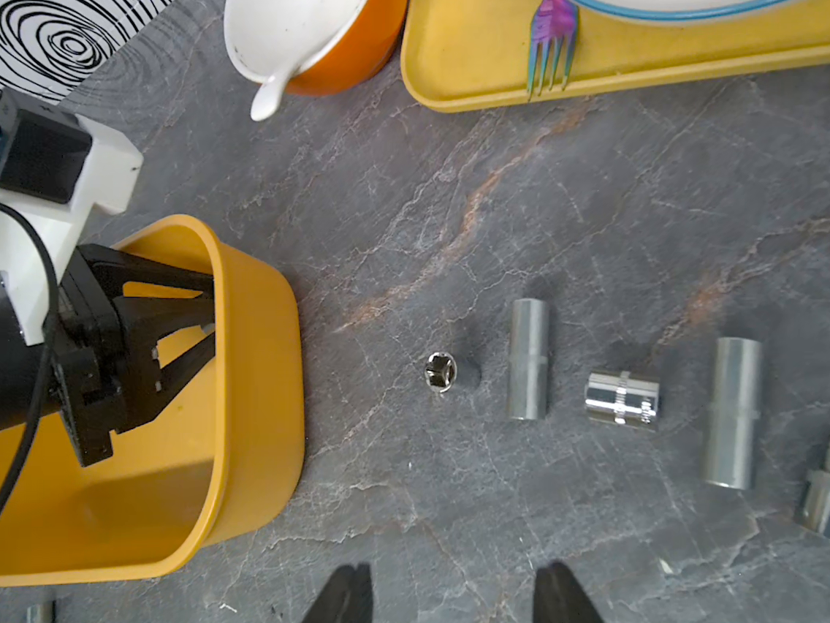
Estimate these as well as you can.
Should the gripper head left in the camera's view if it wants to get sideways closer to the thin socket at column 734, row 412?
No.
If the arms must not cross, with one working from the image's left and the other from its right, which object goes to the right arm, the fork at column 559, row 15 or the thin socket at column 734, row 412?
The thin socket.
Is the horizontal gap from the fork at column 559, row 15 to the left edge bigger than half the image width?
Yes.
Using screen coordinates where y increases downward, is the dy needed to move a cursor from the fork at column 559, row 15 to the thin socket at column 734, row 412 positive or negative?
Positive.
